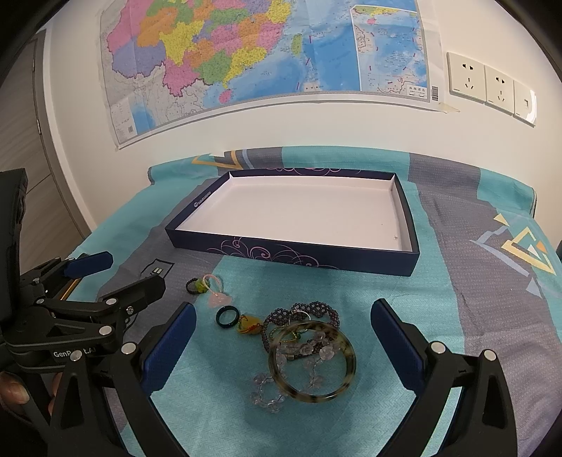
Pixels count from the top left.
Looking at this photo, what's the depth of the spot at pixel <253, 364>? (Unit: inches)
about 5.7 inches
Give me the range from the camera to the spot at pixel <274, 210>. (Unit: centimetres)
about 30.7 centimetres
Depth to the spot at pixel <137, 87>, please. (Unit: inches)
about 15.5 inches
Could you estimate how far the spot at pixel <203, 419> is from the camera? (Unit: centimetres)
about 10.9 centimetres
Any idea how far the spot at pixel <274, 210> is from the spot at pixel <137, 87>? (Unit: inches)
about 22.9 inches
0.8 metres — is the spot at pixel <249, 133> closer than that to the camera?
yes
